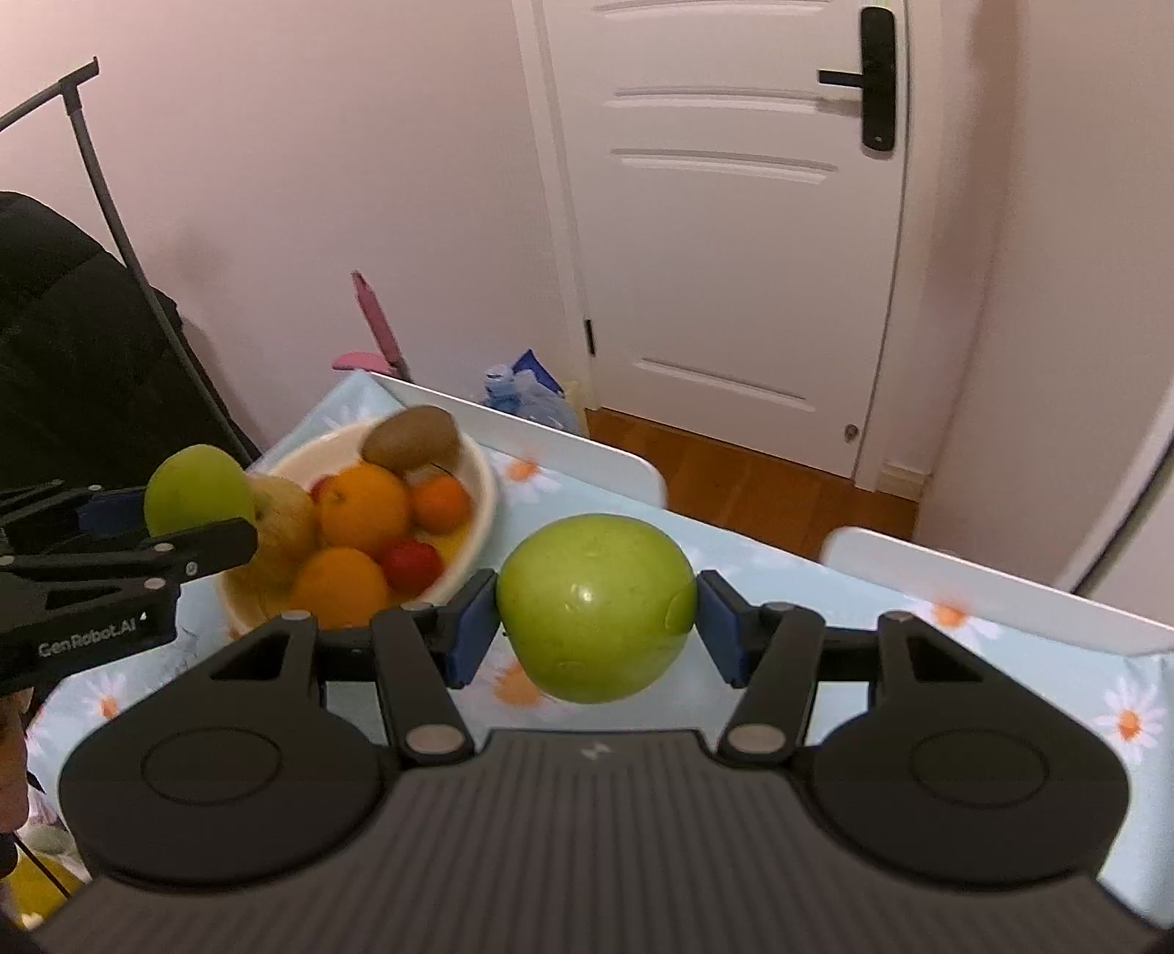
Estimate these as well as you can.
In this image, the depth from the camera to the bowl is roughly 33 centimeters.
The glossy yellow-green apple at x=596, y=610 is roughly 5 centimeters across.
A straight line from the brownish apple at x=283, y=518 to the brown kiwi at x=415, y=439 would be 10 centimeters long.
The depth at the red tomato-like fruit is 29 centimeters.
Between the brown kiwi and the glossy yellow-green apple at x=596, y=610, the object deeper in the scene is the brown kiwi.
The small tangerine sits 32 centimeters from the camera.
